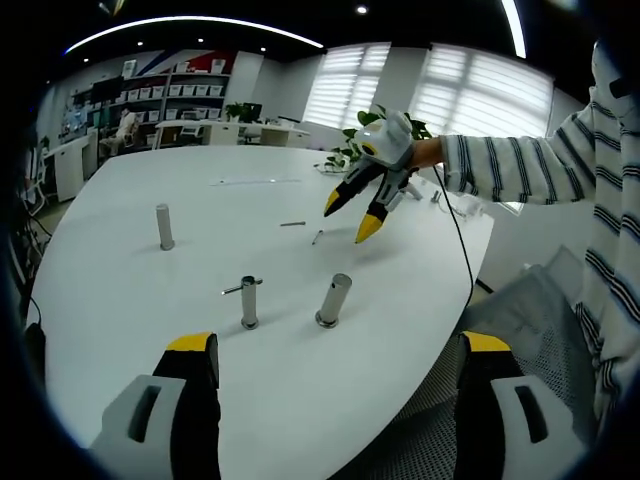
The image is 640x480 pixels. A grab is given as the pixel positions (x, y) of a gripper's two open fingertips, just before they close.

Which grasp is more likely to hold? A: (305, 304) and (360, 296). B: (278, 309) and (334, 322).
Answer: A

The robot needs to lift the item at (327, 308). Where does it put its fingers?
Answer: [[325, 280], [345, 322]]

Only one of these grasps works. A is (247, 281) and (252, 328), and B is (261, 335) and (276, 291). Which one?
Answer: A

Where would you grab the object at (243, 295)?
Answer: [[207, 303], [282, 305]]

